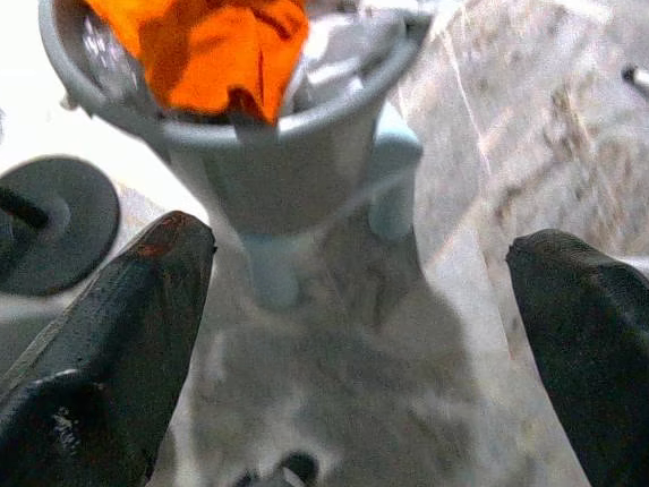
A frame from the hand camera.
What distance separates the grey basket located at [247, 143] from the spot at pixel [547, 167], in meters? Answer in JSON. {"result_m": 0.773}
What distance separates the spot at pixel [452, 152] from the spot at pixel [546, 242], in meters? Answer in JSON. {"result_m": 0.874}
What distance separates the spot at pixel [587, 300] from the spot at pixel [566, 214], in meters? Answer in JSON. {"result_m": 0.915}
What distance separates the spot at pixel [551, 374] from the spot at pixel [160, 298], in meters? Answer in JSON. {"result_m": 0.071}
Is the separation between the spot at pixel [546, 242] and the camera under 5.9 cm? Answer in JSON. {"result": false}
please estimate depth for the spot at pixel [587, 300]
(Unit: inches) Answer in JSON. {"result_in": 2.8}
